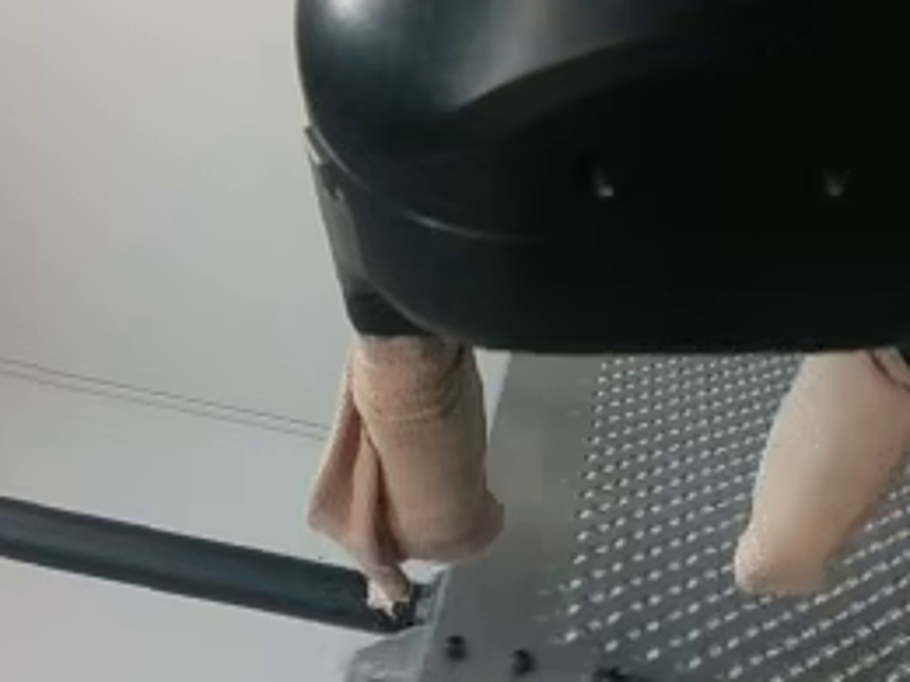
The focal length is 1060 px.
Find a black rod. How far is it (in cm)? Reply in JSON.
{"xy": [57, 540], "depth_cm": 52.6}
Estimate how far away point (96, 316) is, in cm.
168.1
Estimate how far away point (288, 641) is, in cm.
149.4
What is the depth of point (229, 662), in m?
1.439
